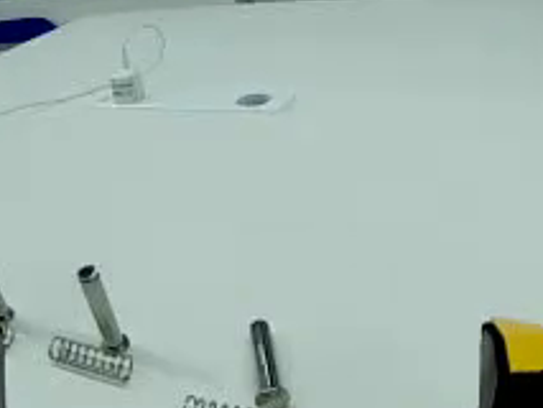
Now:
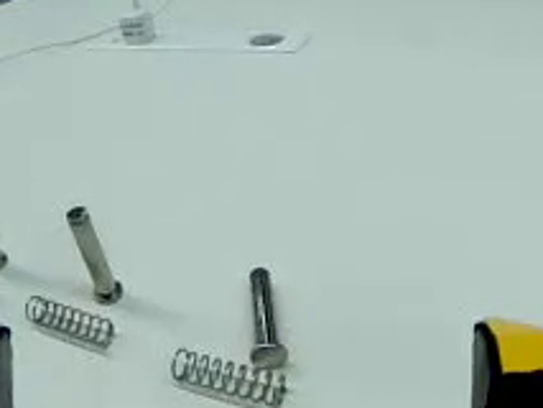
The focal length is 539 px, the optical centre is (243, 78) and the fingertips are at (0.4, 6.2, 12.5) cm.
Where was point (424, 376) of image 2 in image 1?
out of view
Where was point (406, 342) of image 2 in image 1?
[408, 379]
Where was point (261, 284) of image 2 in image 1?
[261, 334]
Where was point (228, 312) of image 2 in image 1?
[231, 362]
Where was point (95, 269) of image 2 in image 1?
[103, 323]
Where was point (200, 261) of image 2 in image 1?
[204, 314]
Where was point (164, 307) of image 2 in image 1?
[170, 359]
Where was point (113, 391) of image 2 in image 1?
out of view
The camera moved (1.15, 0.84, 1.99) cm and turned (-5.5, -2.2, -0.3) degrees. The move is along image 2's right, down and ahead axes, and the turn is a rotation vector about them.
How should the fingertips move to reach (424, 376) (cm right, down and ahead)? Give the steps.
In image 1: out of view, so can't triangulate
Depth by eye ≈ 19.9 cm
Right of the camera ≈ 7.9 cm
Down from the camera ≈ 12.9 cm
From the fingertips = (right, down, depth) − fingertips = (7.9, 12.9, 19.9) − (0.4, 6.2, 12.5) = (7.5, 6.7, 7.4) cm
Between the fingers? no
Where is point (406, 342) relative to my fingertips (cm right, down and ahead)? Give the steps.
In image 1: (408, 379)
Lens distortion: too large to triangulate
Depth by eye ≈ 21.8 cm
Right of the camera ≈ 7.5 cm
Down from the camera ≈ 12.1 cm
From the fingertips = (right, down, depth) − fingertips = (7.5, 12.1, 21.8) − (0.4, 6.2, 12.5) = (7.1, 5.9, 9.3) cm
Between the fingers? no
